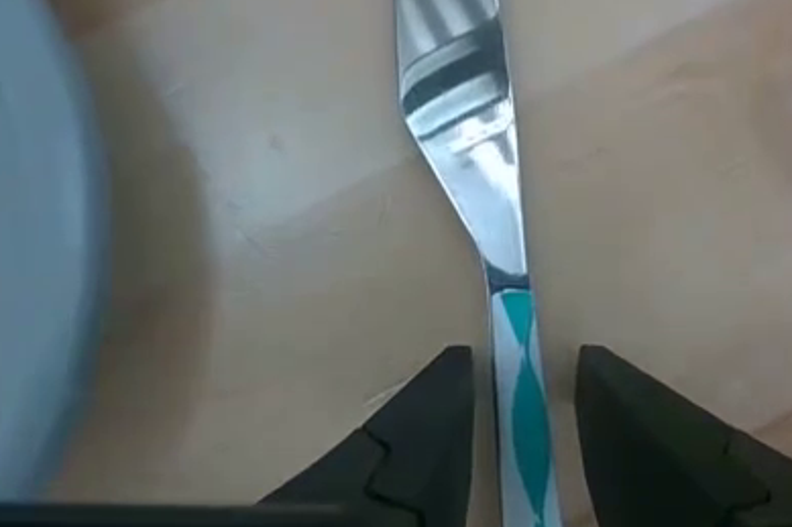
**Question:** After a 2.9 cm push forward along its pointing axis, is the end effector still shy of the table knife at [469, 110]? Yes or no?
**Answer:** no

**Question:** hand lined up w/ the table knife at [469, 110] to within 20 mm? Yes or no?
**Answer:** no

